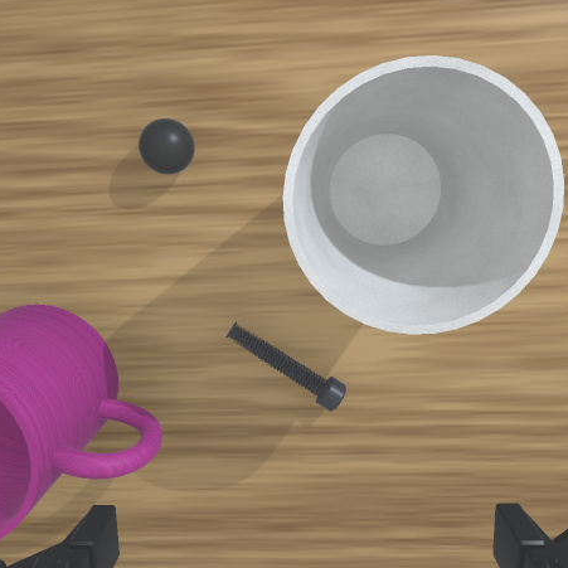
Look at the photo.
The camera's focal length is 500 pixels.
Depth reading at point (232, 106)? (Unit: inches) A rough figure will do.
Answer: 9
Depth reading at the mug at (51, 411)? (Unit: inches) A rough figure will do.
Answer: 8
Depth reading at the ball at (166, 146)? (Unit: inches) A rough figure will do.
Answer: 9
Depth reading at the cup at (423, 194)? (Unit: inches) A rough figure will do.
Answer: 9
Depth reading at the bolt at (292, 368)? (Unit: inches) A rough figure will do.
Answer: 10
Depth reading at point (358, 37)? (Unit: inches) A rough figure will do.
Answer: 9
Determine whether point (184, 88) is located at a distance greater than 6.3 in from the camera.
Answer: Yes
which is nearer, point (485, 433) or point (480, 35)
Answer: point (480, 35)
